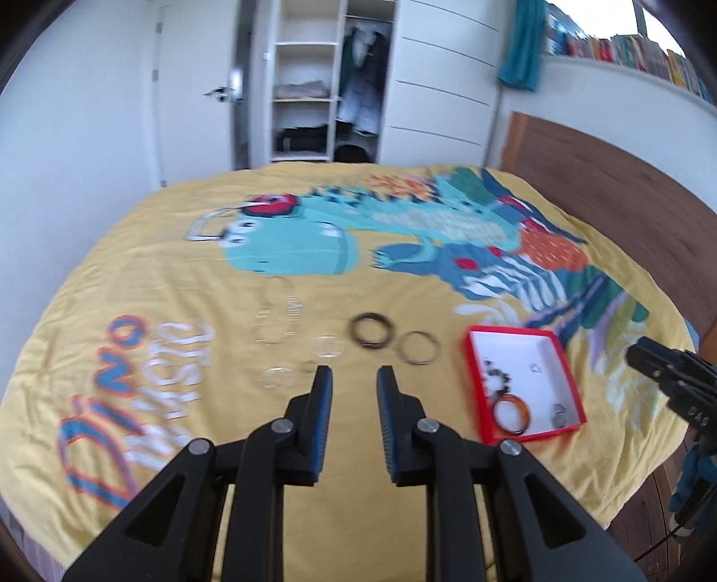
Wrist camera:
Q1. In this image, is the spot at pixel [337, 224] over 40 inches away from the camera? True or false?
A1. false

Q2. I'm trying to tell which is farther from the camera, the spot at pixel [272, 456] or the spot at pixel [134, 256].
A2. the spot at pixel [134, 256]

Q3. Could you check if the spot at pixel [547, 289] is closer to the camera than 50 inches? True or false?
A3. true

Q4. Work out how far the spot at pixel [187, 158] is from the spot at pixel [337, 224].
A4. 68 inches

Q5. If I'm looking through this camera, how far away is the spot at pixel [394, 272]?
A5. 23 inches

